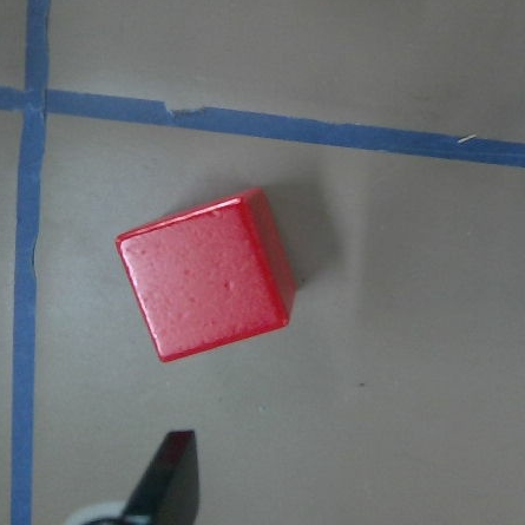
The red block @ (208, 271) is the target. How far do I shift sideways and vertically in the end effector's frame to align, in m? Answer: left: 0.05, up: 0.04
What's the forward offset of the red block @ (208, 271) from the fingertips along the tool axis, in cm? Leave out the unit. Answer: 4
